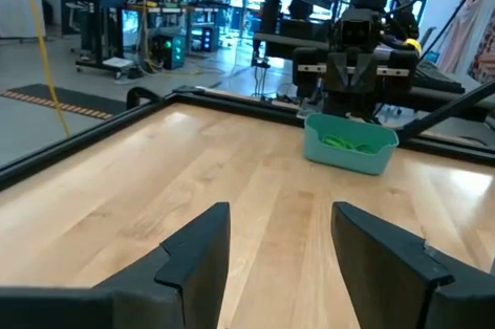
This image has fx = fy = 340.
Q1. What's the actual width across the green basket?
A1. Around 13.9 centimetres across.

